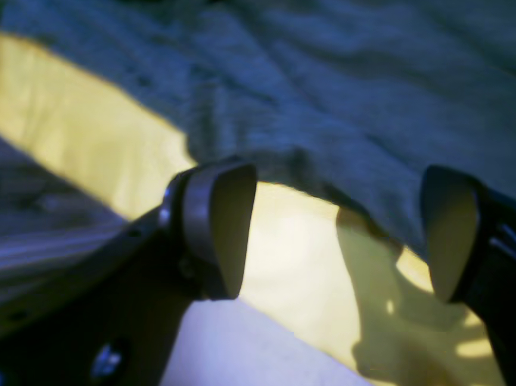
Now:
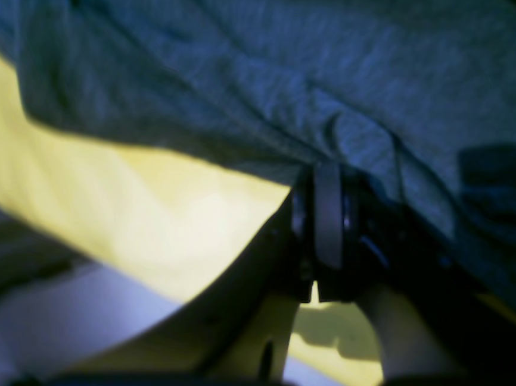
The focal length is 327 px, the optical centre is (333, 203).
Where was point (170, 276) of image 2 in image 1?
[248, 299]
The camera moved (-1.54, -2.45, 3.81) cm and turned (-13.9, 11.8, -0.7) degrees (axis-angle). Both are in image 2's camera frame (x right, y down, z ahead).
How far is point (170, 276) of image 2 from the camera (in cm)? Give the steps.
In image 1: (248, 299)
Lens distortion: small
With the camera's turn undone = (248, 299) rotated by (13.9, -11.8, 0.7) degrees = (175, 219)
Disparity in y = 219 - 276 = -57 px
Pixels from centre = 219 - 203 = 16 px
Depth = (focal length · move down - pixels from centre · move ahead) / disparity = (327 · (-2.45) - 16 · 3.81) / (-57) = (-801.15 - 60.96) / (-57) = -862.11 / (-57) = 15.1 cm
